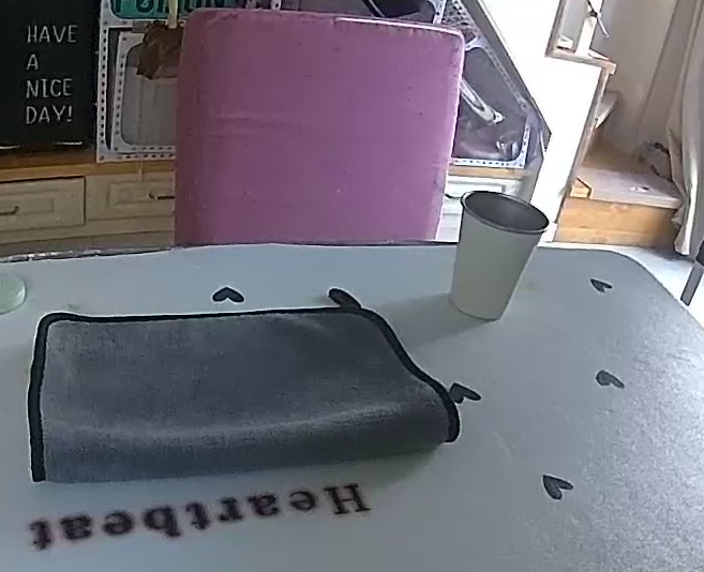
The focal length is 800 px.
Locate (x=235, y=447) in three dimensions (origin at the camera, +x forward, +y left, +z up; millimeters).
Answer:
(514, 77, -105)

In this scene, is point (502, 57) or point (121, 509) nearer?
point (121, 509)

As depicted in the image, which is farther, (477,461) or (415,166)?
(415,166)

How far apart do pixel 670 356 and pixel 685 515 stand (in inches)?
9.65

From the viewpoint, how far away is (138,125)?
7.052 feet

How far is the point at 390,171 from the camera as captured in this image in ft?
7.30

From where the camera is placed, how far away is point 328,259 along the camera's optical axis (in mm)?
804

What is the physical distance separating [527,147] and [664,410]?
2072mm

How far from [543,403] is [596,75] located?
7.106 ft

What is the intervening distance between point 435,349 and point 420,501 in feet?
0.63

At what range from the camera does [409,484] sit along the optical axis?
0.54m

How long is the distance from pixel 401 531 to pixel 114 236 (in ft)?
6.36

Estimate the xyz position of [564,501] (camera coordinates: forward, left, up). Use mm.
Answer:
(552, -156, -152)

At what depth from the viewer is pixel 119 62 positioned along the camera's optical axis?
2033 mm

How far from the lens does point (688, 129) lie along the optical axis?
9.724ft

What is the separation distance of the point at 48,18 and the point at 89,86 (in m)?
0.23

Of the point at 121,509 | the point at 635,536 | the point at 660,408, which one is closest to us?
the point at 121,509

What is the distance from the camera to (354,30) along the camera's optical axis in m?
2.01

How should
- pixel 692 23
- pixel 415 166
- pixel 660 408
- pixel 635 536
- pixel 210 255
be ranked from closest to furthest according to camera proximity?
pixel 635 536 < pixel 660 408 < pixel 210 255 < pixel 415 166 < pixel 692 23

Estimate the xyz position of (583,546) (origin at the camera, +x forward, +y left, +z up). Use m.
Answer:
(0.515, -0.162, -0.174)

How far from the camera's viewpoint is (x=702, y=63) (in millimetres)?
2893

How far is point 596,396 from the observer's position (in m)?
0.68

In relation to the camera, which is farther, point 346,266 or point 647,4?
point 647,4
